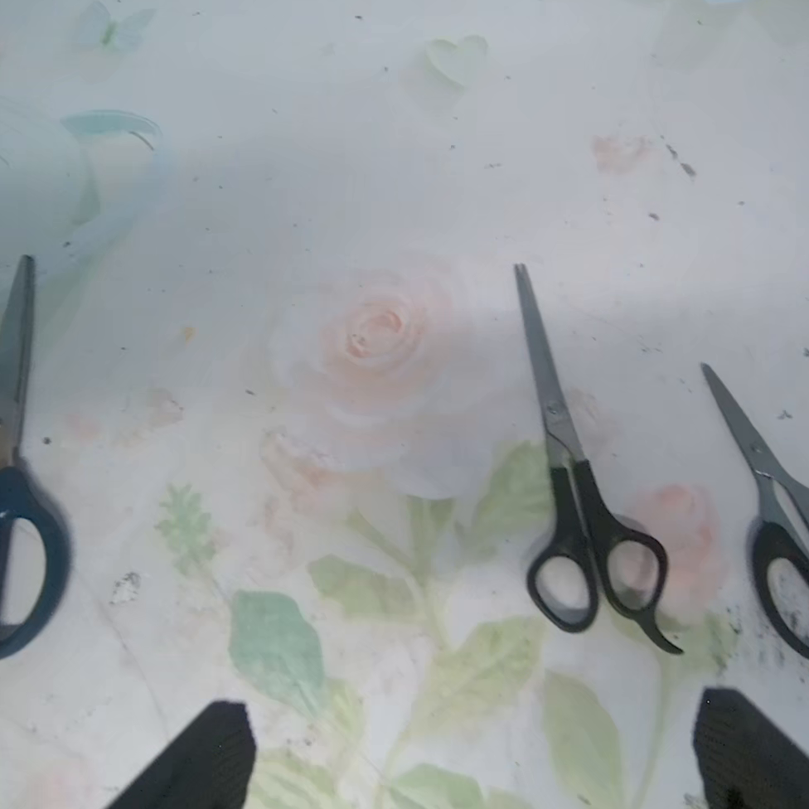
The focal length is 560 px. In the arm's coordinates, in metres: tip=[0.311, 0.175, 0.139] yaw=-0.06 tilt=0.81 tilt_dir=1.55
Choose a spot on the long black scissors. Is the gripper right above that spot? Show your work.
Long black scissors: at (592, 530)
Spot straight below the gripper: (472, 657)
Error right in the picture ~ 0.048 m
Error up in the picture ~ 0.044 m
Picture right, in the arm's axes = (cos(yaw), sin(yaw)) = (cos(-0.06), sin(-0.06)) = (0.998, -0.060)
Picture up, in the arm's axes = (-sin(yaw), cos(yaw)) = (0.060, 0.998)
Move = error right * picture right + error up * picture up = 0.048 * (0.998, -0.060) + 0.044 * (0.060, 0.998) = (0.051, 0.041) m
Goal = tip + move = (0.311, 0.175) + (0.051, 0.041) = (0.362, 0.216) m
Length of the move = sqrt(0.051**2 + 0.041**2) = 0.065 m
Lined up (within 0.02 m)? 0.065 >= 0.02, so no
